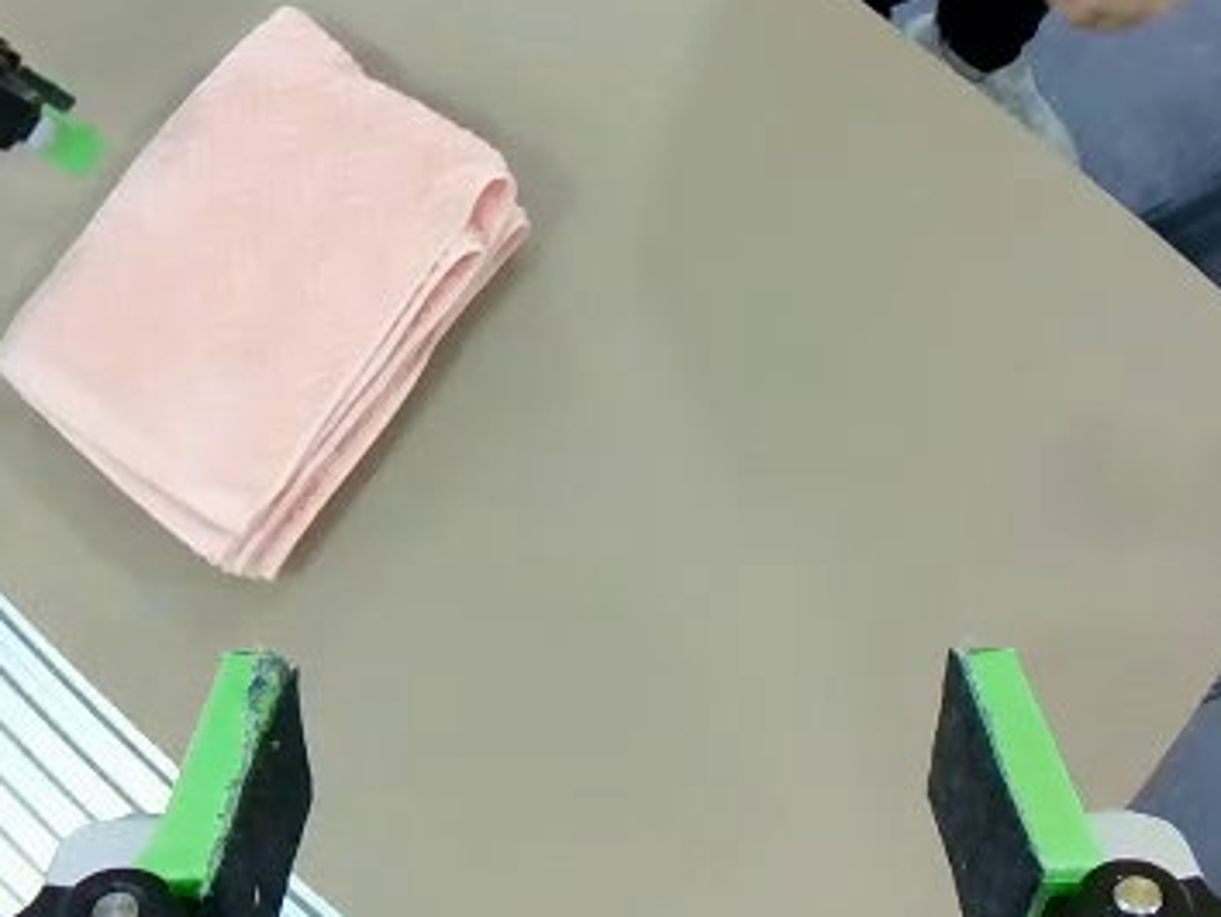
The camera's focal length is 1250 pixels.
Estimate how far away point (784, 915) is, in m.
0.633
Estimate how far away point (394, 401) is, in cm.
66.1
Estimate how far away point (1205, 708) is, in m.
1.473
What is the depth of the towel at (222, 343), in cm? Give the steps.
True size ≈ 25.1 cm
Edges: (118, 483), (404, 99)
Apparent size = √((404 - 118)² + (483 - 99)²) = 479 px
Depth = focal length · true size / apparent size = 1250 · 25.1 / 479 = 65.5 cm
